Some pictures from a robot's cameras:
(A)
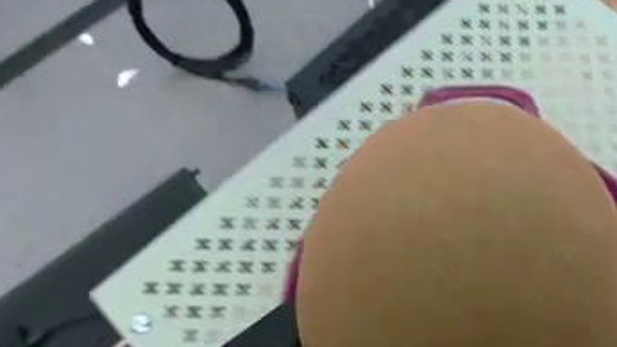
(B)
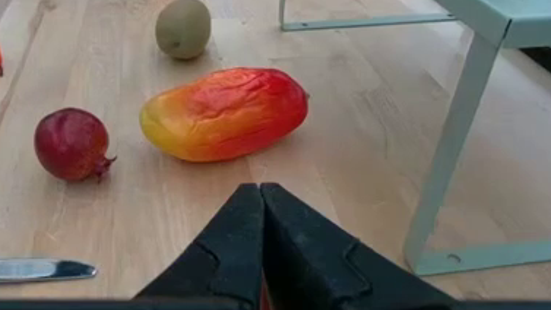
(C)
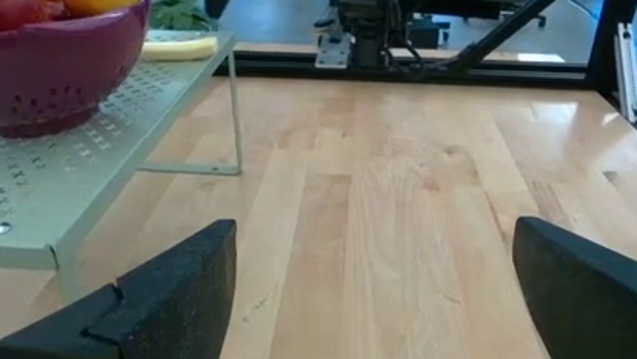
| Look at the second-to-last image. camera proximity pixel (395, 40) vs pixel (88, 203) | pixel (88, 203) |
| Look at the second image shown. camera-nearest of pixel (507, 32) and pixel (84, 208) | pixel (507, 32) |
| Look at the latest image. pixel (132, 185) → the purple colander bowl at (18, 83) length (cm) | 30.1 |
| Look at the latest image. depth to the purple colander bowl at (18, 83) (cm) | 23.3 |
